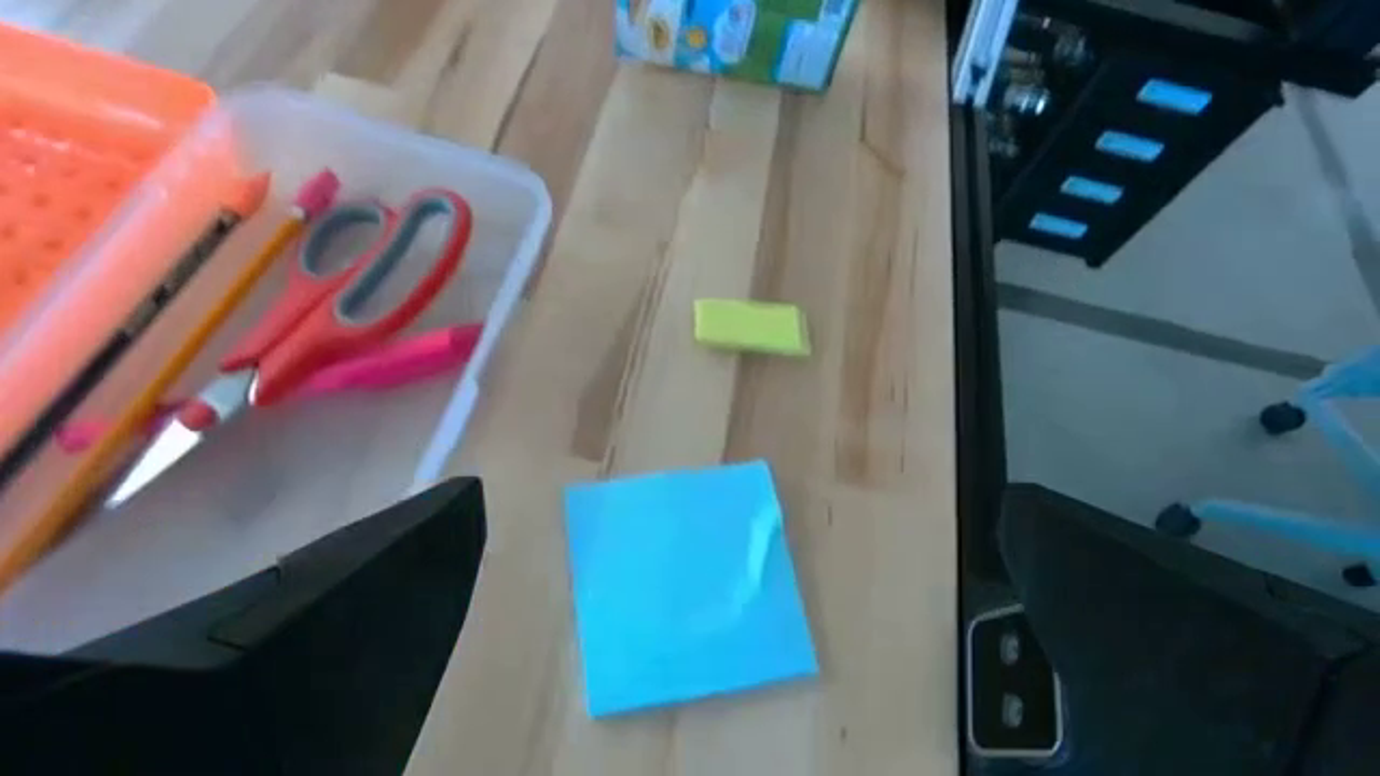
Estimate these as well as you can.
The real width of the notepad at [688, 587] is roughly 7.6 centimetres.
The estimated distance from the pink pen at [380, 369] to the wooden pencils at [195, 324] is 7.2 centimetres.
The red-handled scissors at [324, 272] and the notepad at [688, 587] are 18.2 centimetres apart.
